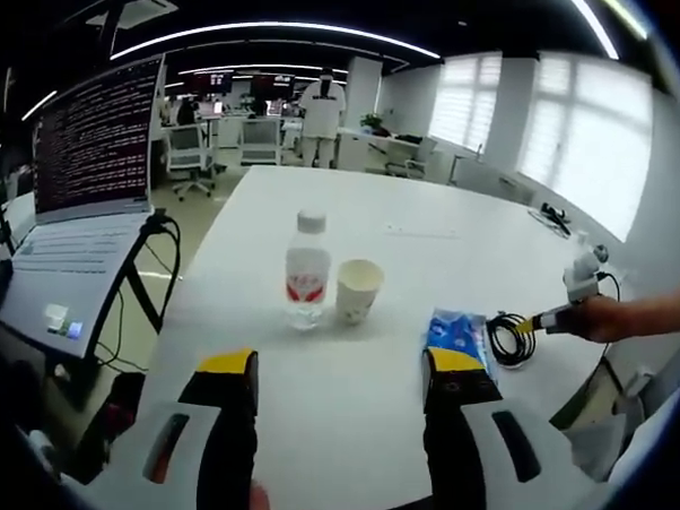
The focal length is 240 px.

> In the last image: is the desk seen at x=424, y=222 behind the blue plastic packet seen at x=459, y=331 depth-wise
Yes.
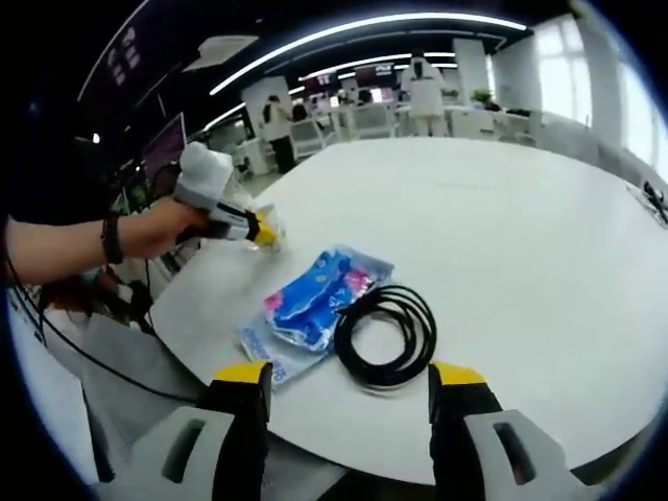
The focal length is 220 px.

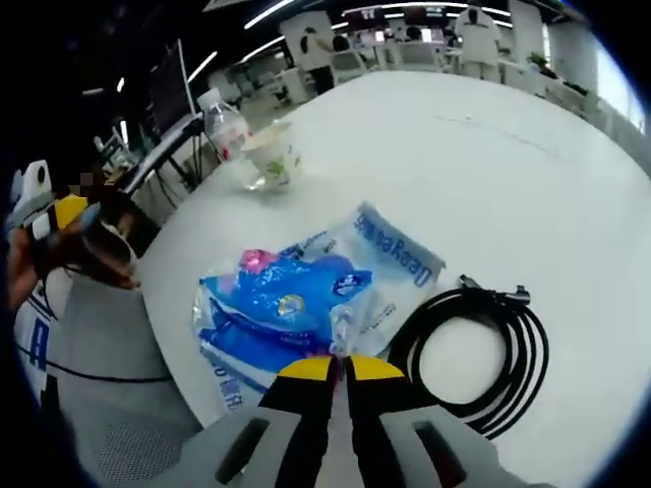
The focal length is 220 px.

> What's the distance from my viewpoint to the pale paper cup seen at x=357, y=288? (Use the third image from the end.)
0.316 m.
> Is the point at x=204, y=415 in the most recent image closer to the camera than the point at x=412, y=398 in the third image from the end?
Yes.
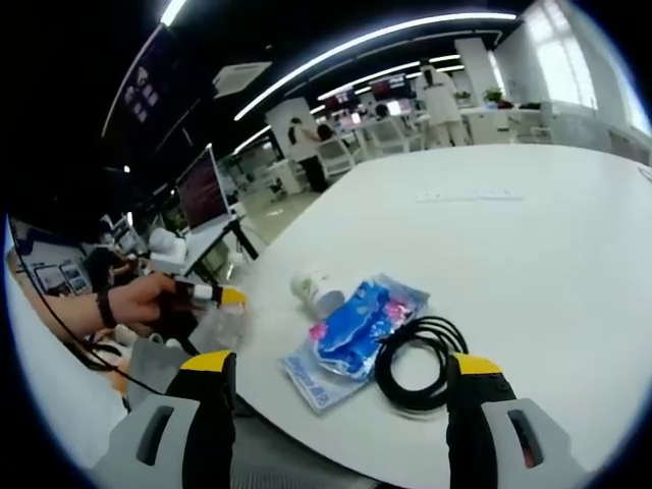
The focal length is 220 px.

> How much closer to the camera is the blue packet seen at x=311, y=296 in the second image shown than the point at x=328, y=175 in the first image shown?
0.740 m.
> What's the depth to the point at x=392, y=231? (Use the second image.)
0.389 m.
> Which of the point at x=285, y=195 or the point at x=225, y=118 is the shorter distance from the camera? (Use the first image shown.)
The point at x=285, y=195.
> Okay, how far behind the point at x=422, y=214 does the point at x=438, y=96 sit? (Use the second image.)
1.498 m.
